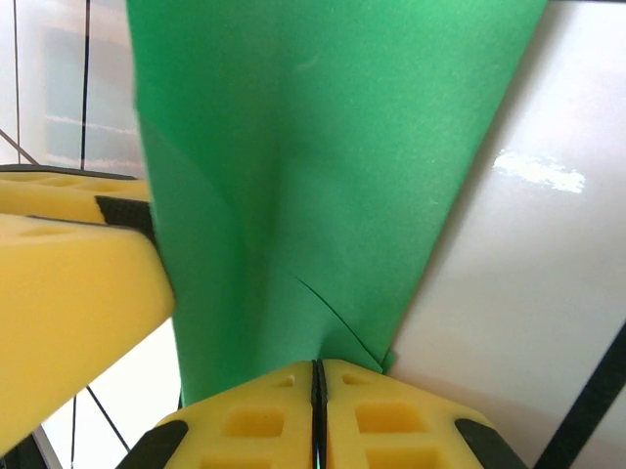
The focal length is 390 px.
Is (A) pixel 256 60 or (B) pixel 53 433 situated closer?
(A) pixel 256 60

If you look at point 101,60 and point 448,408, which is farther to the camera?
point 101,60

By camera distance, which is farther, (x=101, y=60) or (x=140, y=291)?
(x=101, y=60)

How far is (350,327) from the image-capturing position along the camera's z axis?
86 millimetres

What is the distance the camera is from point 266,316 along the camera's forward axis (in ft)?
0.33

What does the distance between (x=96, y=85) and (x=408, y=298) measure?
0.16 metres

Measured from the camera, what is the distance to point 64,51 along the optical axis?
17.7cm

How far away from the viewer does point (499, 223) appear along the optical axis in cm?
6.6

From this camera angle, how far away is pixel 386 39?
0.07m

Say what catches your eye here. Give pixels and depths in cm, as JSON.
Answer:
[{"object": "green paper", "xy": [313, 176], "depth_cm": 8.4}]

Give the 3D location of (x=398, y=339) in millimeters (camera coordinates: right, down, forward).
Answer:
(18, 21, 81)

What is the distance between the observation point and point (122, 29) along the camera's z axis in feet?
0.46

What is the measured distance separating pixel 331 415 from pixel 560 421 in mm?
38

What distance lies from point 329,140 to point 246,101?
2.2cm

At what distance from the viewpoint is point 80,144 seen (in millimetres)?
178

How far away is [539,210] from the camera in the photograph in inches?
2.43

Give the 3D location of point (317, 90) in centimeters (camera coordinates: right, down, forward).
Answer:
(0.1, -3.1, 8.0)

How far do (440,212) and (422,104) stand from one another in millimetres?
20
